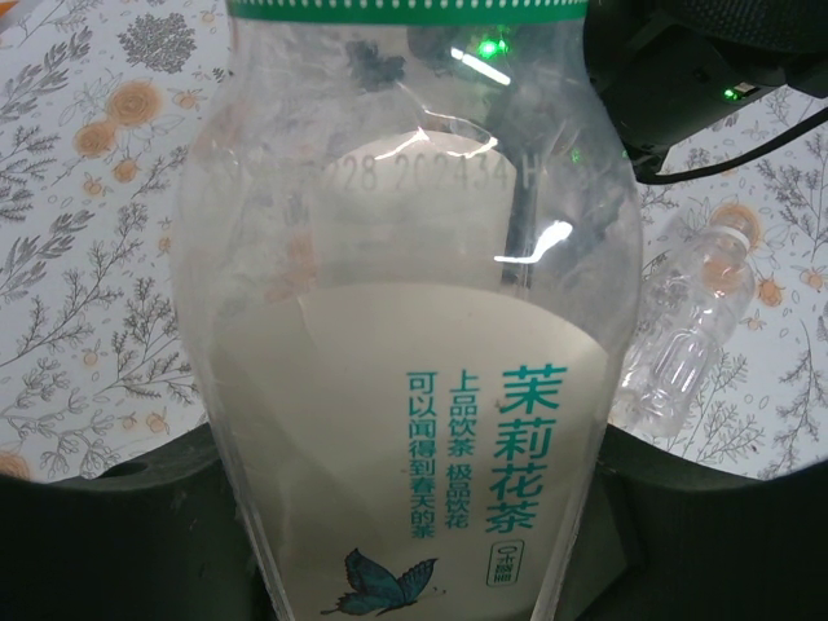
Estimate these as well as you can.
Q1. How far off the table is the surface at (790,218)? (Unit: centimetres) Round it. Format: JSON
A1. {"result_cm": 0}

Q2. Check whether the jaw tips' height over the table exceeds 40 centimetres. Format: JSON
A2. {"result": false}

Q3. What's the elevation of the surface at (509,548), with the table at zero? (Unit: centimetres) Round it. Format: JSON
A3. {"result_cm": 28}

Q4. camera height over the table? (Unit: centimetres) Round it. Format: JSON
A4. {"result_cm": 36}

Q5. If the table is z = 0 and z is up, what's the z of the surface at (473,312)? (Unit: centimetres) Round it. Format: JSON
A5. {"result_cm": 30}

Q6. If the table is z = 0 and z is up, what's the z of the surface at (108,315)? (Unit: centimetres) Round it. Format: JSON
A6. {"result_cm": 0}

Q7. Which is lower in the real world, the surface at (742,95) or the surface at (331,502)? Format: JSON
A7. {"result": "surface at (742,95)"}

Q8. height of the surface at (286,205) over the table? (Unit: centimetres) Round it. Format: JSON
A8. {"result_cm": 31}

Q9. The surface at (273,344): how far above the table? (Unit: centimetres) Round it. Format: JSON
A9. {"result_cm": 30}

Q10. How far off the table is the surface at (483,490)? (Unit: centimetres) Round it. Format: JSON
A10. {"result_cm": 29}

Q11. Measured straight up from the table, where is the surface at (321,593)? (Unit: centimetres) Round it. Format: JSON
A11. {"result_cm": 27}

